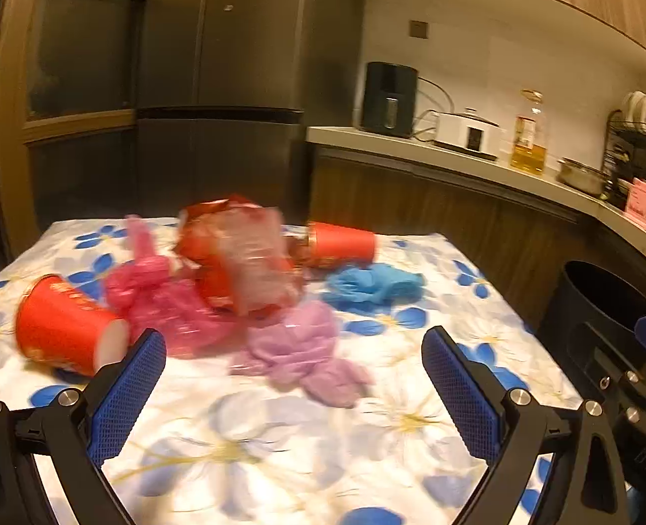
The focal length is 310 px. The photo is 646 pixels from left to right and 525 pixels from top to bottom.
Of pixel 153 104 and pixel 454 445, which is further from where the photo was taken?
pixel 153 104

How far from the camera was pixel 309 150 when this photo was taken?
0.94m

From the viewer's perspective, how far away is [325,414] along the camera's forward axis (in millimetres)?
210

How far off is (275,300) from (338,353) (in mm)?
77

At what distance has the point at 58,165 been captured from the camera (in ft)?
2.58

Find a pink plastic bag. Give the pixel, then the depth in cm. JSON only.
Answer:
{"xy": [164, 305], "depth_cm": 21.8}

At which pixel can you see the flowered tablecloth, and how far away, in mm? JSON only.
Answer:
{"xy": [245, 461], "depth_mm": 163}

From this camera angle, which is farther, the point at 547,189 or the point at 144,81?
the point at 144,81

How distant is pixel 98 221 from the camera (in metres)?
0.43

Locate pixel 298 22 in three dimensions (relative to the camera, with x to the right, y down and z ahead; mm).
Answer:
(-51, -658, 665)

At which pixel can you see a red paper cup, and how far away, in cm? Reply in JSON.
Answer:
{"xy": [64, 325], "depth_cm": 15.9}

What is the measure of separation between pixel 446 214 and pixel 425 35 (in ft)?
3.00

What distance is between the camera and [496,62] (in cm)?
103.1

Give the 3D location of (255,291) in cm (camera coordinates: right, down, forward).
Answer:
(-5.1, 2.2, 22.9)

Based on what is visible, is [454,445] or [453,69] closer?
[454,445]

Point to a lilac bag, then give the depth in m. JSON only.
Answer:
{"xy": [300, 351], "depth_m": 0.231}

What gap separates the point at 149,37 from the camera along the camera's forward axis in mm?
808

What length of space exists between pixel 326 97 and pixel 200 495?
111.7 cm

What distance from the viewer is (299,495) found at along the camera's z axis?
0.493ft

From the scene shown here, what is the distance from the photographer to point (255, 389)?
0.22 meters

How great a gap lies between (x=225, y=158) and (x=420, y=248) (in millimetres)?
685
